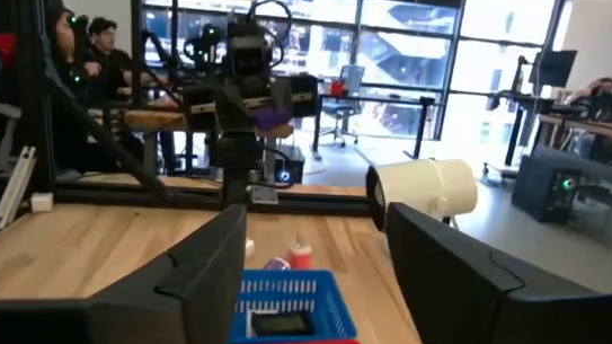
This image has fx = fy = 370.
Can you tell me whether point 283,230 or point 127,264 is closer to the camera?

point 127,264

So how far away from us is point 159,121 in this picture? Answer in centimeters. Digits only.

162.4

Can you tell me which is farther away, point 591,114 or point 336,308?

point 591,114

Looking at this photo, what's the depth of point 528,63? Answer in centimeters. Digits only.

354.4

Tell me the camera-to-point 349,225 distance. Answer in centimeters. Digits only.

71.4

